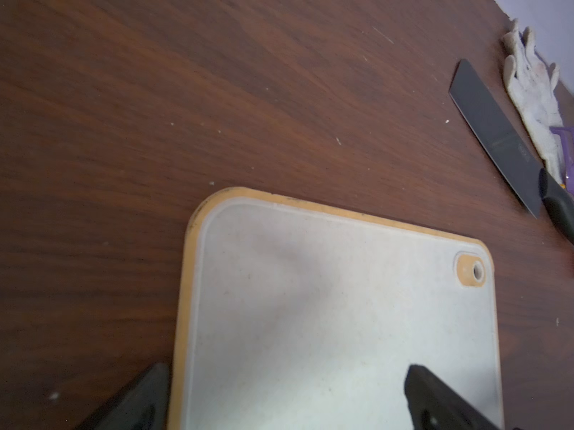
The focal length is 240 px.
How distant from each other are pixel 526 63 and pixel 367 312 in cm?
42.6

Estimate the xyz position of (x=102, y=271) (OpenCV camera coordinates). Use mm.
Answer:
(-71, 21, 91)

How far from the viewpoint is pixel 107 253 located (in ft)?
0.304

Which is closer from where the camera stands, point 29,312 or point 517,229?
point 29,312

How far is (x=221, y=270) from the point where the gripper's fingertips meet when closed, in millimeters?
47

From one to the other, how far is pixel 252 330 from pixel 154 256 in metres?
0.053

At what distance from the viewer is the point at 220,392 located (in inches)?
3.94

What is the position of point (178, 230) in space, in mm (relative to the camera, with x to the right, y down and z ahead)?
(-48, 7, 106)

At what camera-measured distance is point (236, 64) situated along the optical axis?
0.136 m

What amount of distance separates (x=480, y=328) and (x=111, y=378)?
25.5cm

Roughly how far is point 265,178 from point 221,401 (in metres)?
0.100

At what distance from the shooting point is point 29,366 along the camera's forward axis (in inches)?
3.03

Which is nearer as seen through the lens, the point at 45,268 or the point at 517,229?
the point at 45,268

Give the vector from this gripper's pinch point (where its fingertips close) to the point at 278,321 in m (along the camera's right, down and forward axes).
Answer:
(-0.004, -0.007, 0.025)

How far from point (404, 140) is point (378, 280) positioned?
0.364ft

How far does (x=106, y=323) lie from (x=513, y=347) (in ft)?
1.076

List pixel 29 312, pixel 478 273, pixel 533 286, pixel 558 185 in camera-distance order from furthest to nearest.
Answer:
1. pixel 558 185
2. pixel 533 286
3. pixel 478 273
4. pixel 29 312

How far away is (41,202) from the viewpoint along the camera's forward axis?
8.7 centimetres

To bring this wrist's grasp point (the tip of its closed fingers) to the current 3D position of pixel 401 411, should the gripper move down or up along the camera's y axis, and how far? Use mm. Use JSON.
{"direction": "down", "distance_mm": 58}

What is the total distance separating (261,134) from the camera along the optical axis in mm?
135

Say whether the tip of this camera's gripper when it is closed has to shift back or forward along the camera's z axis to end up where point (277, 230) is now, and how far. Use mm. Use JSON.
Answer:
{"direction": "forward", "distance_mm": 33}

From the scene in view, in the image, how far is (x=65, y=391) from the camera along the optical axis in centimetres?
7.9

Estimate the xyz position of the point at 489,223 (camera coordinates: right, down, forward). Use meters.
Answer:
(0.202, 0.008, 0.241)

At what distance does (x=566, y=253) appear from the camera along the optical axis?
1.078 ft

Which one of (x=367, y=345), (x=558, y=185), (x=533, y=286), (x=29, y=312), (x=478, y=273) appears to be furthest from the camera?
(x=558, y=185)

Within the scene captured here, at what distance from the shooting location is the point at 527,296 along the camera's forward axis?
0.254 m

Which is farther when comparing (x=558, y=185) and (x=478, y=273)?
(x=558, y=185)
